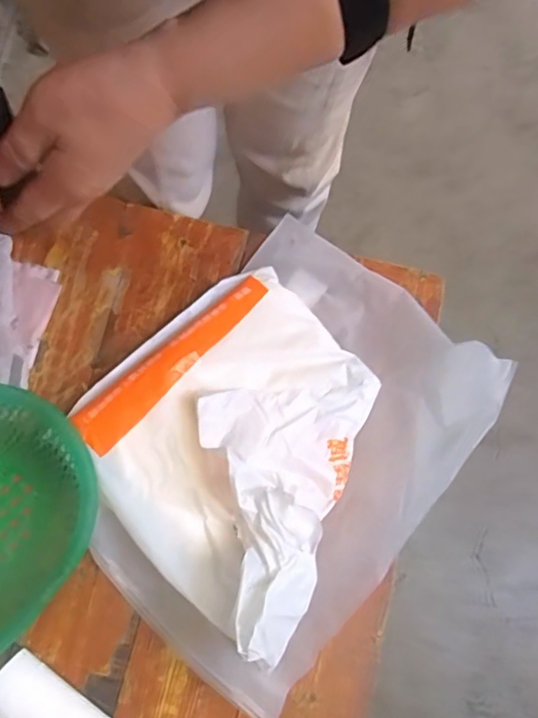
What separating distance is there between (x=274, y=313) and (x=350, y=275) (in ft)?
0.32

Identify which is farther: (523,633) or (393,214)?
(393,214)

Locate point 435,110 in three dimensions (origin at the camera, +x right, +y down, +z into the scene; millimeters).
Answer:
(304, -447, 1202)

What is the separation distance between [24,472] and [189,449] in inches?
6.67

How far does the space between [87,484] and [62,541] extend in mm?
87

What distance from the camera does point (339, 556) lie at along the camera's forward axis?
0.52 m

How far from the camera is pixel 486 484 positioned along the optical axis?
3.289ft

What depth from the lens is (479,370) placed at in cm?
56.4

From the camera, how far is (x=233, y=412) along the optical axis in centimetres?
51.3

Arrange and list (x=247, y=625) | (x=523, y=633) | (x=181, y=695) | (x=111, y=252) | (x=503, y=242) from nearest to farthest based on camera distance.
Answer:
(x=247, y=625), (x=181, y=695), (x=111, y=252), (x=523, y=633), (x=503, y=242)

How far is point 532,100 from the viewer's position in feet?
4.11

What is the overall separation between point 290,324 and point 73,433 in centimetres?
23.1

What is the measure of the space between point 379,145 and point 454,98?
162mm

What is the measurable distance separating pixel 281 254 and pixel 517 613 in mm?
731

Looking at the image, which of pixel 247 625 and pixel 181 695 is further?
pixel 181 695

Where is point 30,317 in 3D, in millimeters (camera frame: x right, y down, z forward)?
(-240, -38, 587)

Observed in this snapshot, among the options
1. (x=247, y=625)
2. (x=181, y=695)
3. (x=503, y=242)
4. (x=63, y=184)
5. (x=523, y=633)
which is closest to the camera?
(x=63, y=184)

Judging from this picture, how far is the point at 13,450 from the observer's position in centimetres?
54.9

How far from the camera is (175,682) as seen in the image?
0.49 m

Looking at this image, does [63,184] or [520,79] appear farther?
[520,79]

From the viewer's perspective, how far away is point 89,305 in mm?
607

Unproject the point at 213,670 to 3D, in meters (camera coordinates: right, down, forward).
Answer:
(-0.048, 0.266, 0.461)

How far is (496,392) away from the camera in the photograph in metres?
0.57
